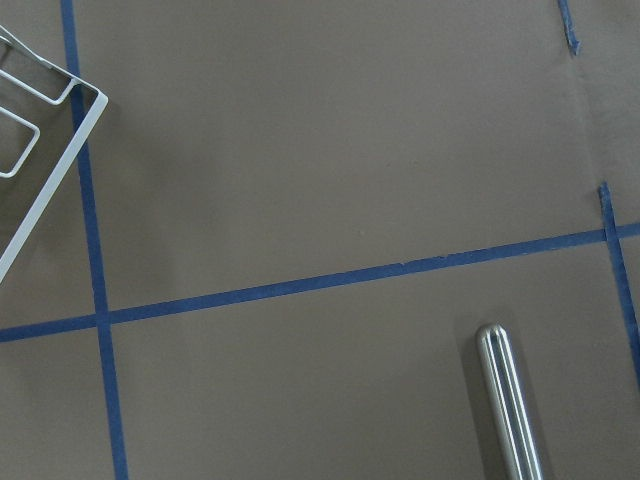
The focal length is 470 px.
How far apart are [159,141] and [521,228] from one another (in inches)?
11.57

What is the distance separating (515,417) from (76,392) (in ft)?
1.085

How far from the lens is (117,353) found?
1.166 ft

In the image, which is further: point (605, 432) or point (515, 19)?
point (515, 19)

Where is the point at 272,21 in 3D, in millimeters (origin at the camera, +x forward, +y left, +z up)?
(379, 39, 180)

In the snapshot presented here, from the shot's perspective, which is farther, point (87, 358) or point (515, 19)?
point (515, 19)

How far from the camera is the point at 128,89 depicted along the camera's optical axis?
0.373 metres

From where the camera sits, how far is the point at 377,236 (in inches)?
14.34

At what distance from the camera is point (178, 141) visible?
37.0 cm

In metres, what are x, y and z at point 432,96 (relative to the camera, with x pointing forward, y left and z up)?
(0.374, -0.090, 0.118)

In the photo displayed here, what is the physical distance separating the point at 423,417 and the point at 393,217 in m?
0.154

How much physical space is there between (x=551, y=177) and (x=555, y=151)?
2.2 cm

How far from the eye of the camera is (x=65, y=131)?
1.213ft

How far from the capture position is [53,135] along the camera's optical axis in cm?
36.9

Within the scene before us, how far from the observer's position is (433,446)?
0.350m

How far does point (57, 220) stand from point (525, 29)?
15.97 inches

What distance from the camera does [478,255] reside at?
36.3 centimetres

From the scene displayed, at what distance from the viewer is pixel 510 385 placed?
346 millimetres

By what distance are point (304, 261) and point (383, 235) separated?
0.065 metres

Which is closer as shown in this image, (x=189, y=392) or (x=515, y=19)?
(x=189, y=392)

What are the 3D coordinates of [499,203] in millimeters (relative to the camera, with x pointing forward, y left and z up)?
(367, -141, 31)
